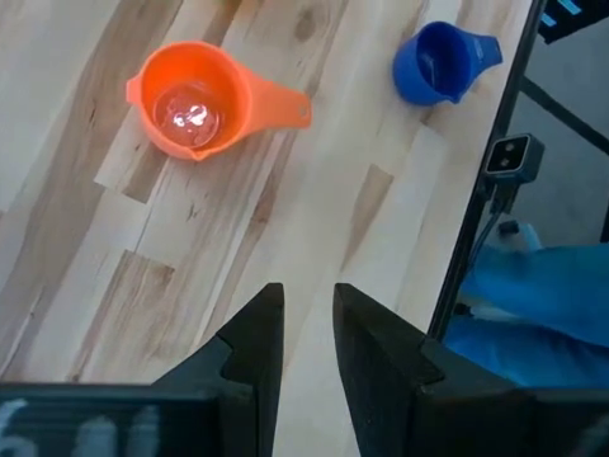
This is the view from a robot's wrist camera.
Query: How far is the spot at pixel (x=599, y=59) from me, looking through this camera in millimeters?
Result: 1994 millimeters
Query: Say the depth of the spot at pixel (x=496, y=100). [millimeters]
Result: 507 millimeters
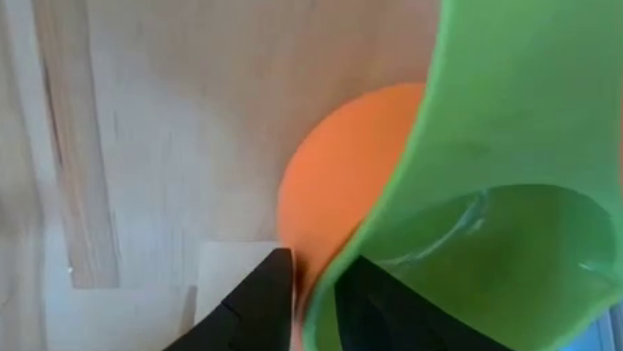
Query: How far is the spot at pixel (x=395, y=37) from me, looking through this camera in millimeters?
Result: 128 millimeters
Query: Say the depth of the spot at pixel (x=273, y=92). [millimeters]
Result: 128 millimeters
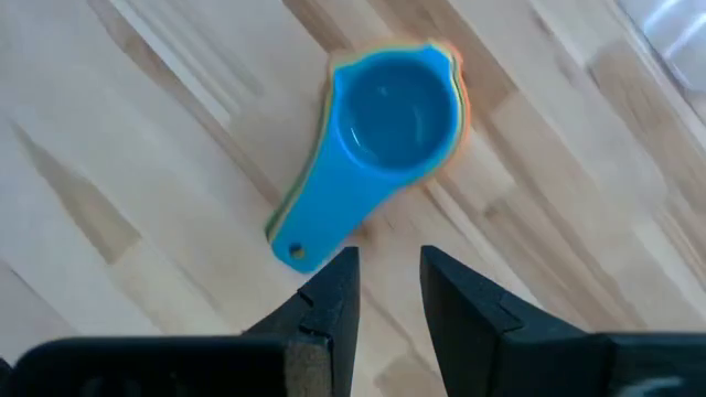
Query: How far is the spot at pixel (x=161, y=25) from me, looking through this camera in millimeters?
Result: 241 millimeters
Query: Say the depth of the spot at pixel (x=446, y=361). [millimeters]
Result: 82 millimeters
